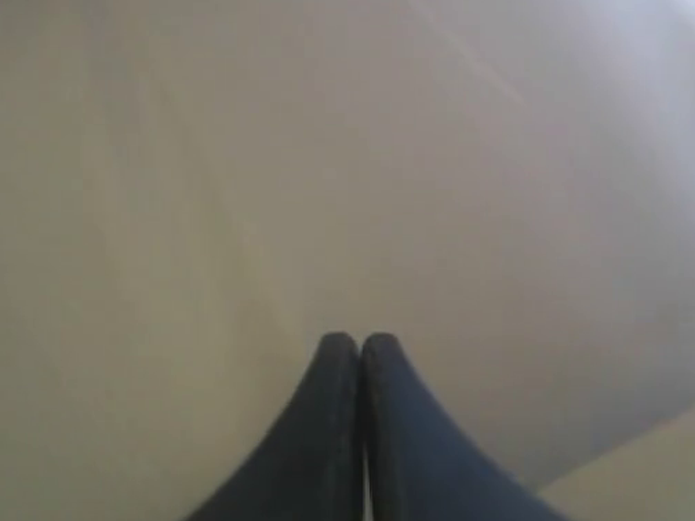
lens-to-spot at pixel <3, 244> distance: 35 in
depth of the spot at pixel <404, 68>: 30 in
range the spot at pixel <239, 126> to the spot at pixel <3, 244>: 14 in
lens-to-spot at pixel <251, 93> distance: 31 in
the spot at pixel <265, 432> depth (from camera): 33 in
